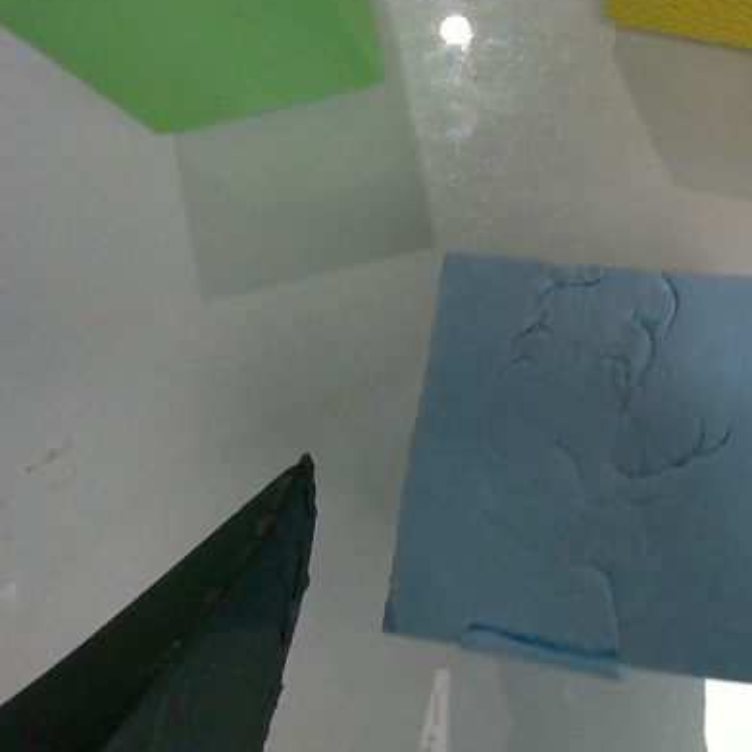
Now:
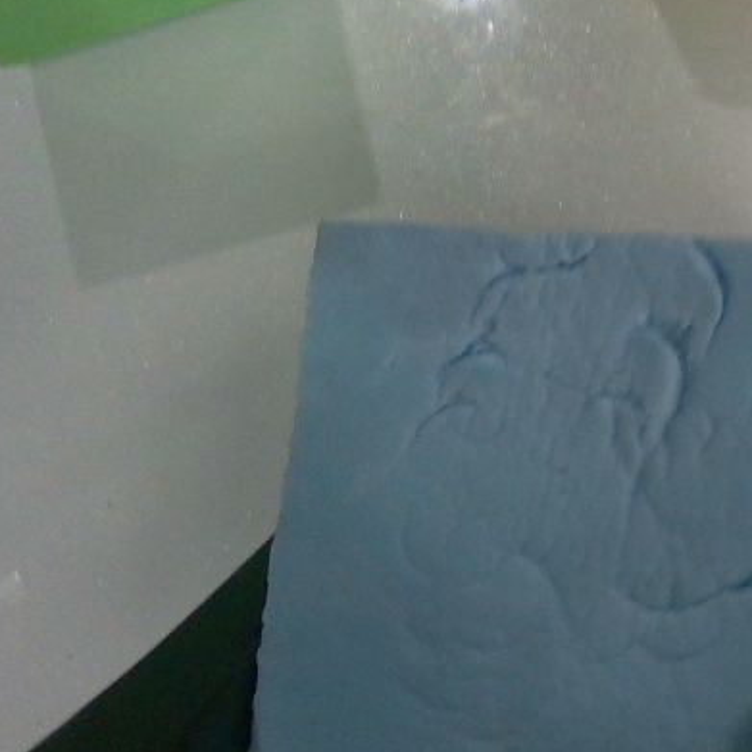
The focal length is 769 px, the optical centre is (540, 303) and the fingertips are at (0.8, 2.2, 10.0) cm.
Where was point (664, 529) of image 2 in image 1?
[638, 432]
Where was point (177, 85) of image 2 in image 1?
[285, 154]
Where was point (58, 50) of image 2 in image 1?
[199, 124]
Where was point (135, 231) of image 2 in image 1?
[249, 259]
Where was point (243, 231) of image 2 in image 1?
[332, 262]
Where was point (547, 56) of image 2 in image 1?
[561, 148]
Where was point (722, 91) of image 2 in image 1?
[685, 179]
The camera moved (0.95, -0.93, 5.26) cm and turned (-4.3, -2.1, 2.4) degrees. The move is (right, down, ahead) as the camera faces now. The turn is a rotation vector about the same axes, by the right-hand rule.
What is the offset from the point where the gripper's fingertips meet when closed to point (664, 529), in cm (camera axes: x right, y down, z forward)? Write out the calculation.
Match in image 1: (638, 432)
Lens distortion: small
Without the rotation = (638, 432) rotated by (4.3, 2.1, -2.4) degrees = (670, 369)
Disparity in y = 369 - 529 = -160 px
Pixels from centre = 369 - 303 = 66 px
Depth = (focal length * move down - pixels from centre * move ahead) / disparity = (769 * (-0.93) - 66 * 5.26) / (-160) = (-715.17 - 347.16) / (-160) = -1062.33 / (-160) = 6.6 cm
Right of the camera = (x - centre x) * depth / focal length = (664 - 540) * 6.6 / 769 = 1.1 cm
Down from the camera = (y - centre y) * depth / focal length = (529 - 303) * 6.6 / 769 = 1.9 cm
Offset = (right, down, depth) - fingertips = (1.1, 1.9, 6.6) - (0.8, 2.2, 10.0) = (0.3, -0.3, -3.4) cm
Between the fingers? no
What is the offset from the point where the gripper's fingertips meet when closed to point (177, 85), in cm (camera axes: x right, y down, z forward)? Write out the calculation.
Match in image 1: (285, 154)
Lens distortion: small
Without the rotation = (285, 154) rotated by (4.3, 2.1, -2.4) degrees = (305, 106)
Disparity in x = 305 - 177 = 128 px
Pixels from centre = 305 - 540 = -235 px
Depth = (focal length * move right - pixels from centre * move ahead) / disparity = (769 * 0.95 - (-235) * 5.26) / 128 = (730.55 - (-1236.1)) / 128 = 1966.65 / 128 = 15.4 cm
Right of the camera = (x - centre x) * depth / focal length = (177 - 540) * 15.4 / 769 = -7.3 cm
Down from the camera = (y - centre y) * depth / focal length = (85 - 303) * 15.4 / 769 = -4.4 cm
Offset = (right, down, depth) - fingertips = (-7.3, -4.4, 15.4) - (0.8, 2.2, 10.0) = (-8.1, -6.6, 5.4) cm
Between the fingers? no
